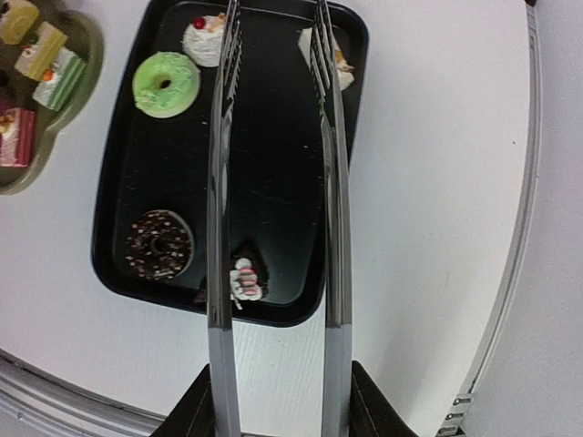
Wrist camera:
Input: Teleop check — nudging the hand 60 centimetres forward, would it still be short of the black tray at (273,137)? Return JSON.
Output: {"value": false}
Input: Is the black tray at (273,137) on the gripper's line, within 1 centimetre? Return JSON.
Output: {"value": false}
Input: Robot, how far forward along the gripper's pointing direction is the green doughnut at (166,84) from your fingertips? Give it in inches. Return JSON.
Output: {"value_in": 9.8}
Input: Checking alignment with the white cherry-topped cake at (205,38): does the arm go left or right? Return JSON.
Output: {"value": "left"}
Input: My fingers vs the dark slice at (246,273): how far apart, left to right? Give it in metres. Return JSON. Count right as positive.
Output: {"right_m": -0.032}
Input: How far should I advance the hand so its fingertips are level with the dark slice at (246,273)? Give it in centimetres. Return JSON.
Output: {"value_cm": 16.8}
